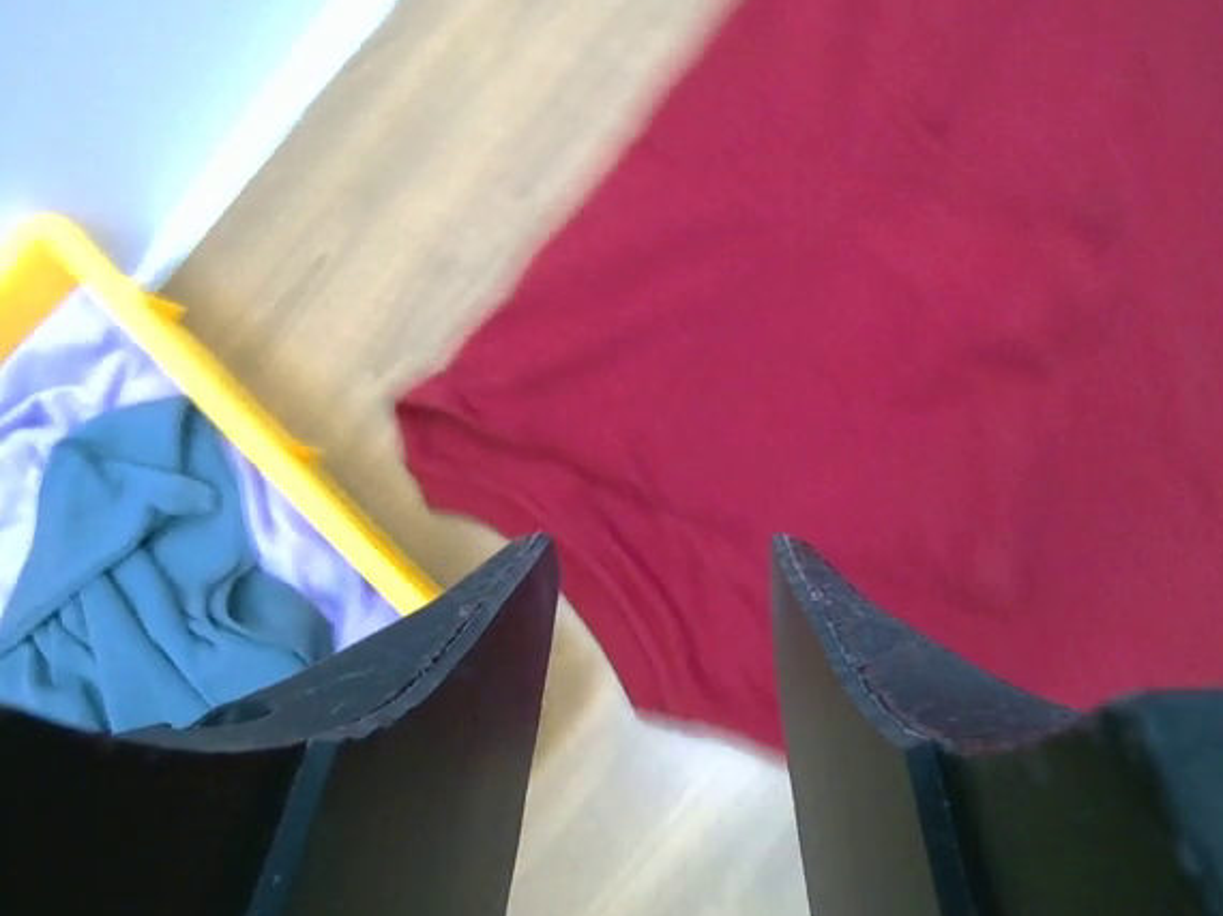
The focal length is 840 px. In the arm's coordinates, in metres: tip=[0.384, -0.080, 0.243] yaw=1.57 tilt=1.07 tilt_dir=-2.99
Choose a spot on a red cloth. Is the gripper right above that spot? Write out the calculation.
Red cloth: pixel (966, 254)
Spot straight below the gripper: (816, 574)
Gap right in the image ~ 0.071 m
Gap up in the image ~ 0.139 m
Image right, in the arm's axes = (cos(yaw), sin(yaw)) = (cos(1.57), sin(1.57)) = (0.001, 1.000)
Image up, in the arm's axes = (-sin(yaw), cos(yaw)) = (-1.000, 0.001)
Move = gap right * image right + gap up * image up = 0.071 * (0.001, 1.000) + 0.139 * (-1.000, 0.001) = (-0.139, 0.071) m
Target = tip + move = (0.384, -0.080) + (-0.139, 0.071) = (0.245, -0.009) m
Distance to move = sqrt((-0.139)**2 + 0.071**2) = 0.156 m
Lined up (within 0.02 m)? 0.156 >= 0.02, so no
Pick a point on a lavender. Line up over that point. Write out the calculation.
Lavender: pixel (67, 393)
Spot straight below the gripper: (816, 574)
Gap right in the image ~ -0.395 m
Gap up in the image ~ 0.100 m
Image right, in the arm's axes = (cos(yaw), sin(yaw)) = (cos(1.57), sin(1.57)) = (0.001, 1.000)
Image up, in the arm's axes = (-sin(yaw), cos(yaw)) = (-1.000, 0.001)
Move = gap right * image right + gap up * image up = -0.395 * (0.001, 1.000) + 0.100 * (-1.000, 0.001) = (-0.100, -0.395) m
Target = tip + move = (0.384, -0.080) + (-0.100, -0.395) = (0.284, -0.475) m
Distance to move = sqrt((-0.100)**2 + (-0.395)**2) = 0.407 m
Lined up before the move (within 0.02 m)? 0.407 >= 0.02, so no
